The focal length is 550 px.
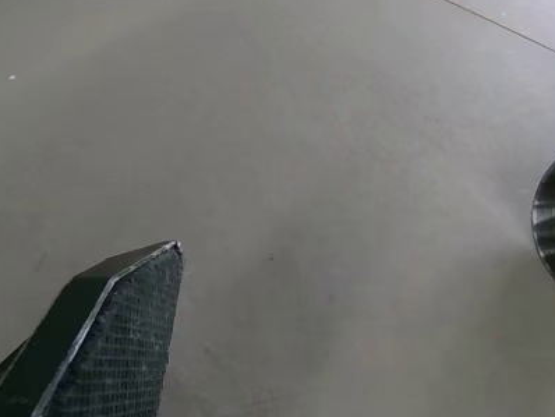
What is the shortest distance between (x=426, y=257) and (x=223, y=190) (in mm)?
71

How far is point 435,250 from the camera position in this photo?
186 mm

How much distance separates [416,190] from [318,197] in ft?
0.135

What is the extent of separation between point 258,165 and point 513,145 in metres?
0.121

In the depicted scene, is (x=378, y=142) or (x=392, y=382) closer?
(x=392, y=382)

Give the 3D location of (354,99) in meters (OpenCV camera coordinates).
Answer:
(0.034, -0.047, 0.238)

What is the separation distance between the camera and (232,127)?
0.681ft

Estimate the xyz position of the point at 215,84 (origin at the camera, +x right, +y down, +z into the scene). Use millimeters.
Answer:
(-24, -49, 223)

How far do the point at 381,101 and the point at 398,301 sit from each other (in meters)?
0.107

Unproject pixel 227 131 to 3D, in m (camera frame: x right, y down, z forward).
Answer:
(-0.018, -0.028, 0.205)

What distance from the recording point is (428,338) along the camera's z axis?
15.7cm

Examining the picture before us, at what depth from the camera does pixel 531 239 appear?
0.200 meters

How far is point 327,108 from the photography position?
22.9 cm

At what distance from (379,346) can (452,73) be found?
0.170 m

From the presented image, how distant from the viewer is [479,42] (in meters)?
0.301

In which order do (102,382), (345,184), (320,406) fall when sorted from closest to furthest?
(102,382) → (320,406) → (345,184)

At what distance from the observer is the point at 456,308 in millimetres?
167

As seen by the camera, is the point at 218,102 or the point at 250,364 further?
the point at 218,102

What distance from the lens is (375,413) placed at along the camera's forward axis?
13.8cm

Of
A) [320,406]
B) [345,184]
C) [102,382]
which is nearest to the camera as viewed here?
[102,382]

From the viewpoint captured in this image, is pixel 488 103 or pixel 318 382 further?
pixel 488 103

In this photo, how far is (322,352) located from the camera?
0.149m
